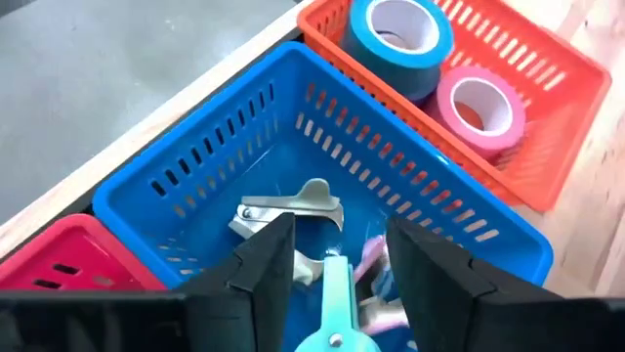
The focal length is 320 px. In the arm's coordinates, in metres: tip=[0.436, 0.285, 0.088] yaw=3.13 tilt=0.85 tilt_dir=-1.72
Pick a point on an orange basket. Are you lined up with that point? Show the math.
Orange basket: pixel (547, 67)
Spot straight below the gripper: (316, 271)
Gap right in the picture ≈ 0.145 m
Gap up in the picture ≈ 0.125 m
Picture right, in the arm's axes = (cos(yaw), sin(yaw)) = (cos(3.13), sin(3.13)) = (-1.000, 0.012)
Picture up, in the arm's axes = (-sin(yaw), cos(yaw)) = (-0.012, -1.000)
Move = gap right × picture right + gap up × picture up = 0.145 × (-1.000, 0.012) + 0.125 × (-0.012, -1.000) = (-0.146, -0.123) m
Target = tip + move = (0.436, 0.285) + (-0.146, -0.123) = (0.290, 0.162) m
Distance to move = √((-0.146)² + (-0.123)²) = 0.191 m
Lined up (within 0.02 m)? 0.191 ≥ 0.02, so no
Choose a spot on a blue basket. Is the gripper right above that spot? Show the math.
Blue basket: pixel (195, 167)
Spot straight below the gripper: (316, 271)
Gap right in the picture ≈ -0.061 m
Gap up in the picture ≈ 0.039 m
Picture right, in the arm's axes = (cos(yaw), sin(yaw)) = (cos(3.13), sin(3.13)) = (-1.000, 0.012)
Picture up, in the arm's axes = (-sin(yaw), cos(yaw)) = (-0.012, -1.000)
Move = gap right × picture right + gap up × picture up = -0.061 × (-1.000, 0.012) + 0.039 × (-0.012, -1.000) = (0.061, -0.040) m
Target = tip + move = (0.436, 0.285) + (0.061, -0.040) = (0.497, 0.245) m
Distance to move = √(0.061² + (-0.040)²) = 0.073 m
Lined up (within 0.02 m)? 0.073 ≥ 0.02, so no
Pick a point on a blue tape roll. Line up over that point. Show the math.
Blue tape roll: pixel (400, 28)
Spot straight below the gripper: (316, 271)
Gap right in the picture ≈ 0.043 m
Gap up in the picture ≈ 0.135 m
Picture right, in the arm's axes = (cos(yaw), sin(yaw)) = (cos(3.13), sin(3.13)) = (-1.000, 0.012)
Picture up, in the arm's axes = (-sin(yaw), cos(yaw)) = (-0.012, -1.000)
Move = gap right × picture right + gap up × picture up = 0.043 × (-1.000, 0.012) + 0.135 × (-0.012, -1.000) = (-0.045, -0.134) m
Target = tip + move = (0.436, 0.285) + (-0.045, -0.134) = (0.391, 0.151) m
Distance to move = √((-0.045)² + (-0.134)²) = 0.141 m
Lined up before moving (within 0.02 m)? 0.141 ≥ 0.02, so no
